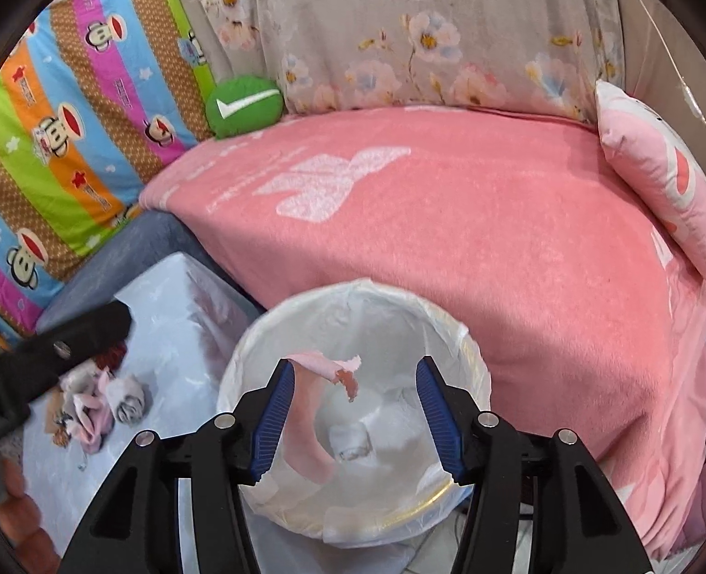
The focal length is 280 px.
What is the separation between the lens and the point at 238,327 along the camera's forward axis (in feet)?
1.690

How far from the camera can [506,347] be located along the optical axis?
9.42 inches

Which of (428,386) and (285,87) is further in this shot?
(285,87)

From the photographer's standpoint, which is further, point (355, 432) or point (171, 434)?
point (355, 432)

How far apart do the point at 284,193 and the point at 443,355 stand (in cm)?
35.7

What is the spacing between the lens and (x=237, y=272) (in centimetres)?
59.3

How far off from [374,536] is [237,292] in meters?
0.579

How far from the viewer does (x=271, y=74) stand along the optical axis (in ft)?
3.071

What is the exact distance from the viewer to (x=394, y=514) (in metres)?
0.151

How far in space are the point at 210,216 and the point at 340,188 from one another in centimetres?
27.5

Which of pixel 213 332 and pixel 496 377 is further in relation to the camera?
pixel 213 332

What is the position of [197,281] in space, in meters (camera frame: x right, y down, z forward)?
(-0.282, -0.012, 0.464)

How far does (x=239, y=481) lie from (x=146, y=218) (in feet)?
3.479

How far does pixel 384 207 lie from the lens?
1.213 feet

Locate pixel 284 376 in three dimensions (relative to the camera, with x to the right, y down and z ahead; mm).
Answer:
(-28, 36, 109)

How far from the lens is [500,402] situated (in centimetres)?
27.7

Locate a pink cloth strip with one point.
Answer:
[308, 425]

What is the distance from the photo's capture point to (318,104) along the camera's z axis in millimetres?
956
